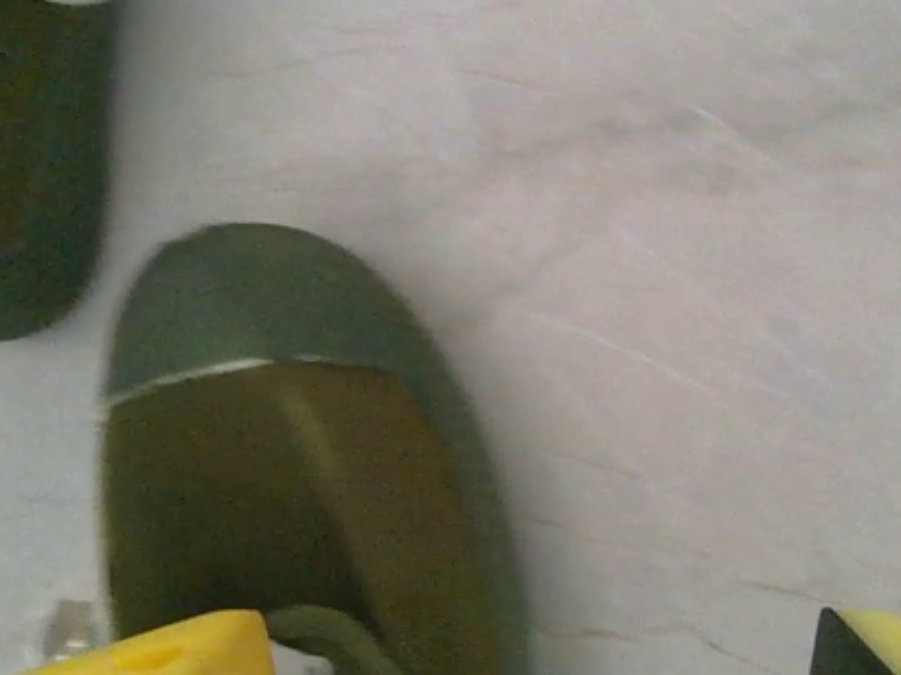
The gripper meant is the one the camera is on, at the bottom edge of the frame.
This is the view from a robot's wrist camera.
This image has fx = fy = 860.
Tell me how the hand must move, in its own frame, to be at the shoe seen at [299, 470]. Left: 2.1 in, then down: 1.6 in, then forward: 3.6 in.
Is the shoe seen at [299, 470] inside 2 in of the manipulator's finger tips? No.
